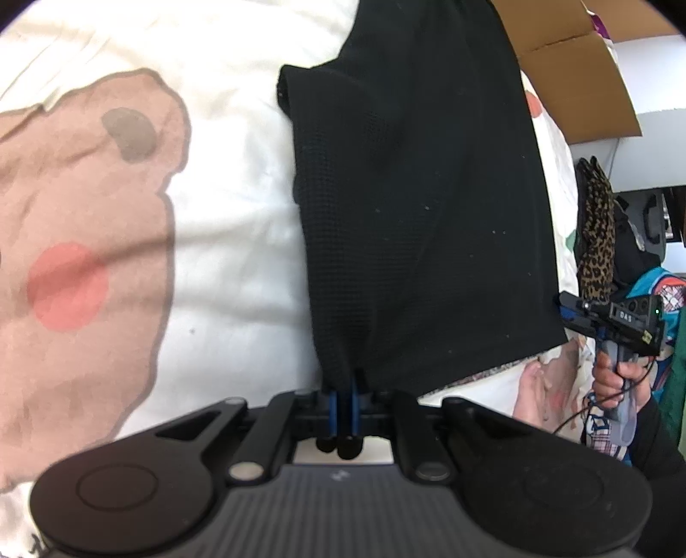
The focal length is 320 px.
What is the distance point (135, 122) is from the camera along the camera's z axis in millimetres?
102

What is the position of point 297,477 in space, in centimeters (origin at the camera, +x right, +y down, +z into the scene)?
(-0.9, 3.6, 5.4)

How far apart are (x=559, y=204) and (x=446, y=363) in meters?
0.412

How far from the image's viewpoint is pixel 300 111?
0.132 meters

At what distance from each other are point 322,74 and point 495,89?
258 millimetres

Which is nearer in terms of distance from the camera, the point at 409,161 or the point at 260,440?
the point at 260,440

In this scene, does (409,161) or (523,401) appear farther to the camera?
(523,401)

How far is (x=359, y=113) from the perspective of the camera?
0.488 ft

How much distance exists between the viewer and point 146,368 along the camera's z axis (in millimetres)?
108

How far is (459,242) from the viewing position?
0.701ft

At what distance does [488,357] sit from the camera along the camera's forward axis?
23.1 cm

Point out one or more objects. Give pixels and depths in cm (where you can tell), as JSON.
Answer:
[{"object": "cardboard box", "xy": [575, 73]}, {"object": "white bedspread", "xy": [232, 241], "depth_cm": 12.9}, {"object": "black garment", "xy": [420, 206], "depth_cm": 18.7}]

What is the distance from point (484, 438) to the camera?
6.5 centimetres

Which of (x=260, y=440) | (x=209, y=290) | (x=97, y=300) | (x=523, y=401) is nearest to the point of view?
(x=260, y=440)

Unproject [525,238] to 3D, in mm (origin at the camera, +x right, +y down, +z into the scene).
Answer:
(192, -61, 286)

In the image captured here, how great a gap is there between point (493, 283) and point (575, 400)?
50.0cm

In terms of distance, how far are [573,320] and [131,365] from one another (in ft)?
1.452

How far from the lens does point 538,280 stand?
0.994 feet
